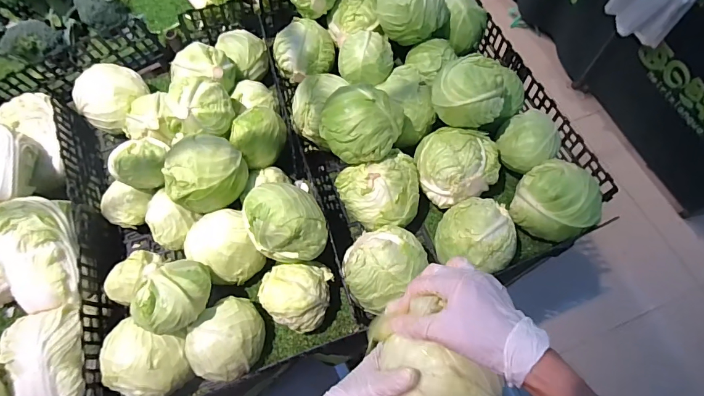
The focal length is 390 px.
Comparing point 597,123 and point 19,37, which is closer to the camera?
point 19,37

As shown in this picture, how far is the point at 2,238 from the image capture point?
651mm

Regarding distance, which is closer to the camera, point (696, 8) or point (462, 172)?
point (462, 172)

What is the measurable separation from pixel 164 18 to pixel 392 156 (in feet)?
2.223

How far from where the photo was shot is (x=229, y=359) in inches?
24.36

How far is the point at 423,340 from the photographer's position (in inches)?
14.20

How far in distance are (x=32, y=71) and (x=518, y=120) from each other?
1030mm

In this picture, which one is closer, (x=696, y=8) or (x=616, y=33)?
(x=696, y=8)

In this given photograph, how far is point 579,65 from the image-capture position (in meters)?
1.894

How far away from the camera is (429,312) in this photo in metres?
0.358

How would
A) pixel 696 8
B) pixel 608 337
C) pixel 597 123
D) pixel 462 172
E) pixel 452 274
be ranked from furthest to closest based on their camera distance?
pixel 597 123 → pixel 608 337 → pixel 696 8 → pixel 462 172 → pixel 452 274

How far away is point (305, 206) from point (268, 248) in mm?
93

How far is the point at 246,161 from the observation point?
2.411 feet

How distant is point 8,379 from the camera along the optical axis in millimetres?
605

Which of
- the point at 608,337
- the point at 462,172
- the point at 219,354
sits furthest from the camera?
the point at 608,337

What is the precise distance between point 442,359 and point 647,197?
1.861m

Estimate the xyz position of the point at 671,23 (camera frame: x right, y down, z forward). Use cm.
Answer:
(112.3, -61.4, 137.2)

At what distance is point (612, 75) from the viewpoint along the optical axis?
5.681 ft

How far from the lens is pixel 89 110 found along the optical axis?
2.696 feet

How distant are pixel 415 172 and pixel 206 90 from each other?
1.323 ft

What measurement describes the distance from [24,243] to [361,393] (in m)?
0.630

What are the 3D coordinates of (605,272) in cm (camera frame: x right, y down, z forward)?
(99.8, 29.5, 154.0)

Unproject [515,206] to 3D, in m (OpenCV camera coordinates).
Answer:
(0.300, 0.015, 0.715)
